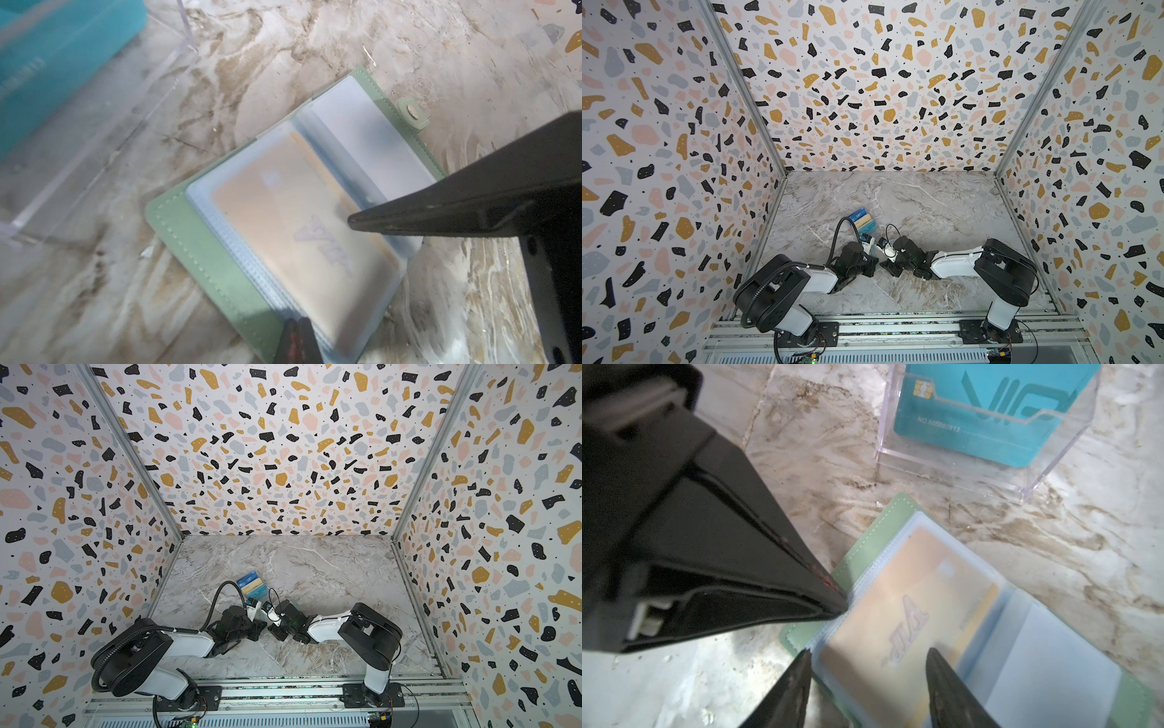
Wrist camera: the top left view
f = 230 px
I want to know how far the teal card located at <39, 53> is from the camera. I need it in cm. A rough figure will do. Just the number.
8
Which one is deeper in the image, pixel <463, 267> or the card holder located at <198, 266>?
pixel <463, 267>
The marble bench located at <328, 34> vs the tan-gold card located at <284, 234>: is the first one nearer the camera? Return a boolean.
False
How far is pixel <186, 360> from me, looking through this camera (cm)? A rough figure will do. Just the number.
8
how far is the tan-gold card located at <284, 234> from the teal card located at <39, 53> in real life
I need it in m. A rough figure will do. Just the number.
0.10
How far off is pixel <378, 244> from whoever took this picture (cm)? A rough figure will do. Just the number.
12
